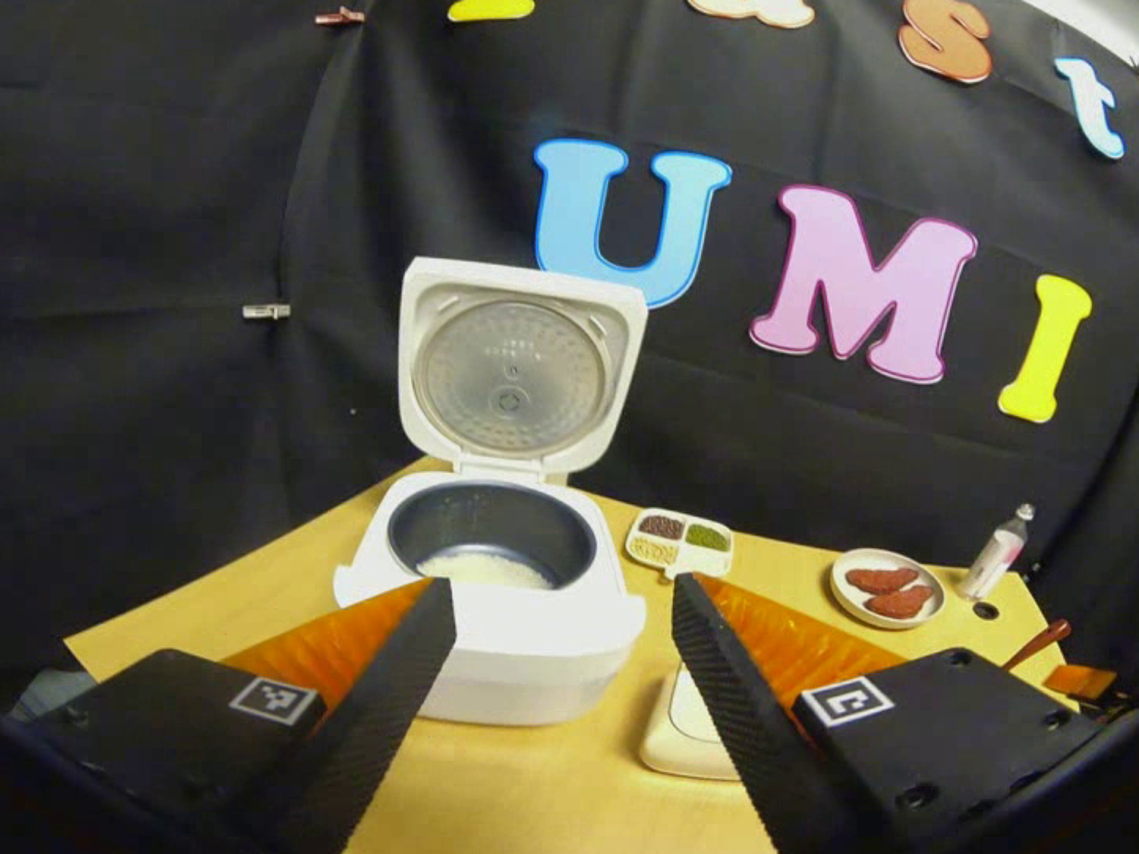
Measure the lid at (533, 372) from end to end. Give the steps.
Physical size ≈ 24.1 cm
Opposite edges: (399, 358), (628, 383)
Apparent size = √((628 - 399)² + (383 - 358)²) = 230 px
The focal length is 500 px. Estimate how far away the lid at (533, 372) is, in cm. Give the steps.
Distance from the camera = focal length × physical size / apparent size = 500 × 24.1 / 230 = 52.4 cm
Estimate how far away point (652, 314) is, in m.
0.817
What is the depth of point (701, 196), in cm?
75.1
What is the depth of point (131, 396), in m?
0.639
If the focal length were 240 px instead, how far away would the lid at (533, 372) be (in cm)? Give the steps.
Distance from the camera = focal length × physical size / apparent size = 240 × 24.1 / 230 = 25.1 cm
